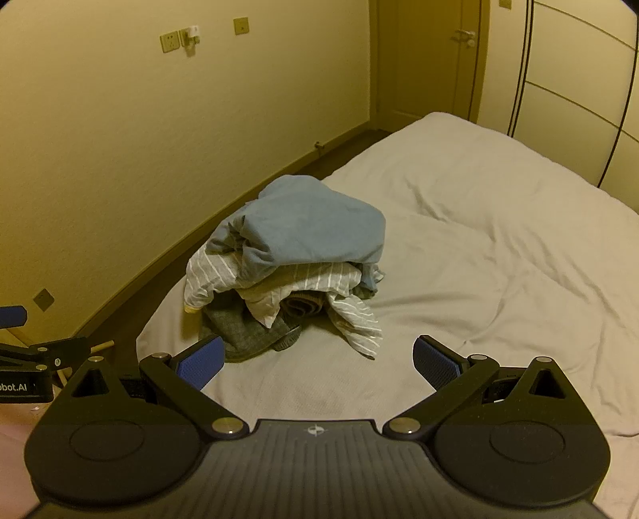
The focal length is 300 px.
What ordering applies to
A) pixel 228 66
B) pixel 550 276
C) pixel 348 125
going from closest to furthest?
pixel 550 276
pixel 228 66
pixel 348 125

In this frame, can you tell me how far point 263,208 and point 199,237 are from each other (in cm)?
125.6

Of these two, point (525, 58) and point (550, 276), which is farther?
point (525, 58)

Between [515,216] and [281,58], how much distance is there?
143.4 centimetres

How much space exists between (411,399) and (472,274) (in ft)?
0.983

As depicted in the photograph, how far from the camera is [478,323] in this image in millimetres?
506

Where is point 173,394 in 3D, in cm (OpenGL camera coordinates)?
(-3.8, -3.2, -6.5)

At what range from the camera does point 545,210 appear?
674 mm

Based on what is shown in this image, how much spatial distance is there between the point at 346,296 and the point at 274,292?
12.6cm

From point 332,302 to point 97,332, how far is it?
55.03 inches

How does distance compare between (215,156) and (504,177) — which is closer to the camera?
(504,177)

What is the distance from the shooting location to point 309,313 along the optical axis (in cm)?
50.8

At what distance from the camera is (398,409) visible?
42.8cm

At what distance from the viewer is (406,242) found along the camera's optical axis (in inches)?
25.27

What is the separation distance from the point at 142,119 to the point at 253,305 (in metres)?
1.079

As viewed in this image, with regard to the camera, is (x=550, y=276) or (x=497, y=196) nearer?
(x=550, y=276)

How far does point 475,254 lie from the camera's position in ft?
2.003

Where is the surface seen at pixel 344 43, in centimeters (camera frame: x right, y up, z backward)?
(14.7, 153.9, -158.4)

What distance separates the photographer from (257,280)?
425mm

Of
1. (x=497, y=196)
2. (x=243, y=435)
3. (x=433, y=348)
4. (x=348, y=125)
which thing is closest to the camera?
(x=243, y=435)

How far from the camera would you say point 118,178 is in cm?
101.5

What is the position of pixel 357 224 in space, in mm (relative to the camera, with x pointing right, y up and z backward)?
(57, 76, -479)

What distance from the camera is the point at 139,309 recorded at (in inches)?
50.41
